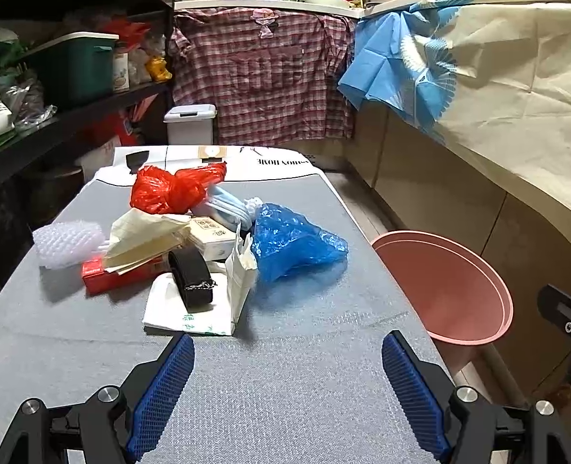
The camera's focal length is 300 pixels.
true distance point <281, 139> to the grey padded table located at <289, 448>	1269 millimeters
depth of the bin located at <444, 293>	486 millimeters
3D dist point <267, 393> to the bin located at <444, 293>	425 millimeters
